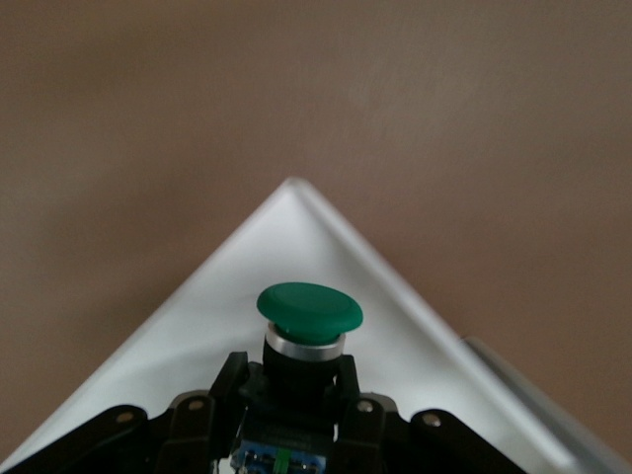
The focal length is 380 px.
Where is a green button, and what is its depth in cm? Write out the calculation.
Location: (310, 313)
Edges: (257, 306), (362, 321)
Span in the image = sqrt((362 - 257)**2 + (321 - 306)**2) = 106 px
Physical span ~ 3.8 cm
Distance from the camera = focal length * physical span / span in the image = 380 * 3.8 / 106 = 13.6 cm
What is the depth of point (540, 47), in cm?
27.7
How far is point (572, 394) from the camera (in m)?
0.309
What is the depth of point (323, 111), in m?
0.283
